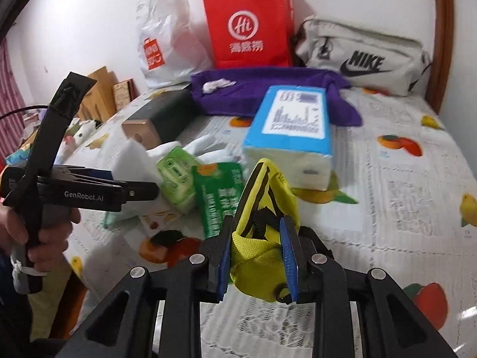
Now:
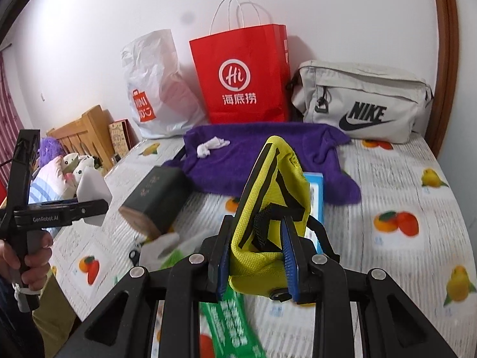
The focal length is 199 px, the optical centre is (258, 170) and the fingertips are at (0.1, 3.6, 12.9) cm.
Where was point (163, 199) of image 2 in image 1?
[167, 117]
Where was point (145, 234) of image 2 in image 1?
[147, 144]
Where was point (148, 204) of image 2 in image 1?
[154, 113]
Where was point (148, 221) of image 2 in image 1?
[151, 128]
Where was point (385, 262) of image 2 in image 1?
[393, 173]
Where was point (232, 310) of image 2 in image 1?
[230, 198]
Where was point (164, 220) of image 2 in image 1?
[166, 134]
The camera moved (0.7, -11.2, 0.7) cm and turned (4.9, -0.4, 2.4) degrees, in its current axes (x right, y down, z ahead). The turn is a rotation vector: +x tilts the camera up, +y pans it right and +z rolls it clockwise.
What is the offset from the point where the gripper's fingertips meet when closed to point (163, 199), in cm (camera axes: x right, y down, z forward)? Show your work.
Same point in image 1: (167, 117)
Lens distortion: too large to triangulate
Depth by eye ≈ 29.3 cm
Right of the camera ≈ -15.4 cm
Down from the camera ≈ 4.7 cm
Offset = (right, down, depth) − fingertips = (-15.4, 4.7, 29.3) − (0.1, 3.6, 12.9) = (-15.5, 1.1, 16.4) cm
Would closing now pinch that exact spot? no
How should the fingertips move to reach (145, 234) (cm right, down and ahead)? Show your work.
Same point in image 1: (147, 144)
Lens distortion: too large to triangulate
Depth by eye ≈ 29.3 cm
Right of the camera ≈ -19.7 cm
Down from the camera ≈ 11.0 cm
Offset = (right, down, depth) − fingertips = (-19.7, 11.0, 29.3) − (0.1, 3.6, 12.9) = (-19.8, 7.4, 16.4) cm
Would closing now pinch that exact spot? no
